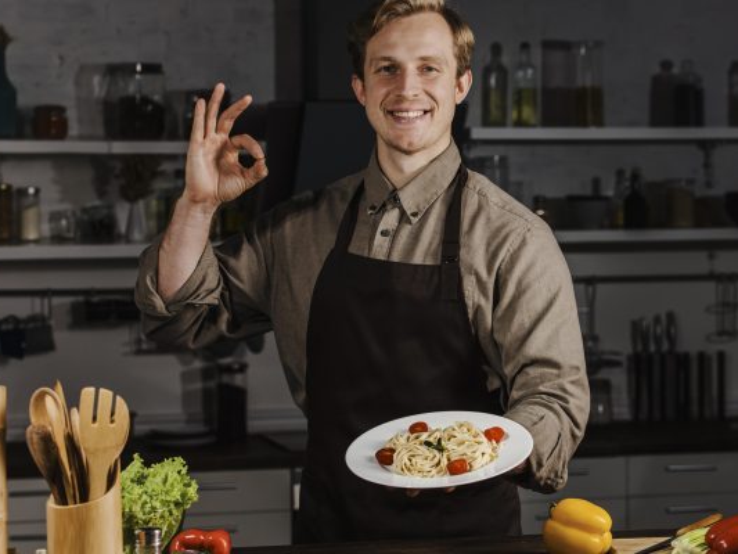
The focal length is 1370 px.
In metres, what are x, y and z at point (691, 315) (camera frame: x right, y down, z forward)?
(1.30, 0.15, 5.48)

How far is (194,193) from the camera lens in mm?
2472

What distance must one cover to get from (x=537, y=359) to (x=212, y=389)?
2.88 meters

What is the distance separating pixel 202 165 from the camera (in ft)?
8.09

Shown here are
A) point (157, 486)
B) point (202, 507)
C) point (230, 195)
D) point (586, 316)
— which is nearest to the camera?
point (157, 486)

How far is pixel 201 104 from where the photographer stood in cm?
246

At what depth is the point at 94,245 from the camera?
4849mm

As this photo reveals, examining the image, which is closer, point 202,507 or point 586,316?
point 202,507

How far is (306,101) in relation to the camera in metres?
4.51

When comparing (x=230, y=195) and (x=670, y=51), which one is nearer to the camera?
(x=230, y=195)

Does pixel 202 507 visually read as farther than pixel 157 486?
Yes

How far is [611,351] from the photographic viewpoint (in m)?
5.40

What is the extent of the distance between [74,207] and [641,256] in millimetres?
2220

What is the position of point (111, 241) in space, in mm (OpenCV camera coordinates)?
(-922, -127, 4929)

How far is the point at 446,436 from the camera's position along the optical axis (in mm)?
2181

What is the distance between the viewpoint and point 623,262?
5432 mm

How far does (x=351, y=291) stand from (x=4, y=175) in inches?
108

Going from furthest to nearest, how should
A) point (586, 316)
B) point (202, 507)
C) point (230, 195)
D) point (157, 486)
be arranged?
1. point (586, 316)
2. point (202, 507)
3. point (230, 195)
4. point (157, 486)

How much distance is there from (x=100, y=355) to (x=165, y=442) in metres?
0.68

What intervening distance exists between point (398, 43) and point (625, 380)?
10.2ft

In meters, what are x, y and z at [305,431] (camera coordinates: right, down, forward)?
(-0.24, 0.58, 5.13)

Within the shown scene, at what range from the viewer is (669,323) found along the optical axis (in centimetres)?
535

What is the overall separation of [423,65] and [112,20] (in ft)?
9.19
